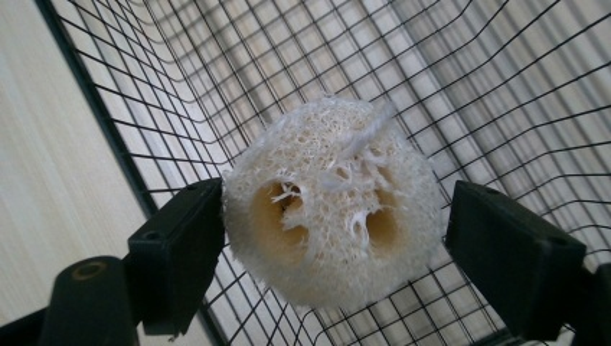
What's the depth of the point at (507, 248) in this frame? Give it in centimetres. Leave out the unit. 6.9
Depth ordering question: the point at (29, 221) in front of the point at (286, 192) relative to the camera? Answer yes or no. no
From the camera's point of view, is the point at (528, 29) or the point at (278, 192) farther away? point at (528, 29)
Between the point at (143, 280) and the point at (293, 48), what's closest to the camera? point at (143, 280)
